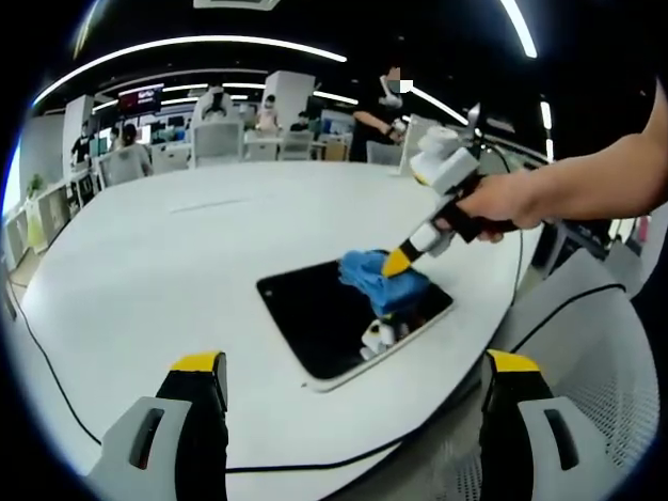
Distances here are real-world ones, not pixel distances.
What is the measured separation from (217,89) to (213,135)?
2.937 feet

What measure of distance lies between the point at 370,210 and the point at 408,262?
33.9cm

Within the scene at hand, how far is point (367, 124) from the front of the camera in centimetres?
144.3

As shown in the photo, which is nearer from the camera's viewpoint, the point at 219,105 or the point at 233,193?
the point at 233,193

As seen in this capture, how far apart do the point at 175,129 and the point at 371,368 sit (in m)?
6.243

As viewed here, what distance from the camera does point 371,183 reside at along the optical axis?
36.01 inches

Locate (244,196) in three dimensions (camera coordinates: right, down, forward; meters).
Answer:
(-0.246, -0.149, 0.579)

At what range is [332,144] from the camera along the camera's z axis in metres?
4.658

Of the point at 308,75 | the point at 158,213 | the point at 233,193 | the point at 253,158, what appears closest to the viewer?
the point at 158,213

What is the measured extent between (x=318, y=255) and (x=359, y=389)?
22.0cm

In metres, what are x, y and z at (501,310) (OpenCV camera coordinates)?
(0.264, 0.095, 0.280)

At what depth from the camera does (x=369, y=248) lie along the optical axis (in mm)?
399

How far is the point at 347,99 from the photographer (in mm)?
5279

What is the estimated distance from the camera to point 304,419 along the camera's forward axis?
0.461 ft

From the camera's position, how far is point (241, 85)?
4721 mm

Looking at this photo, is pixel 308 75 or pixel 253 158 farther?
pixel 308 75

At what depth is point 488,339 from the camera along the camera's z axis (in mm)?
228
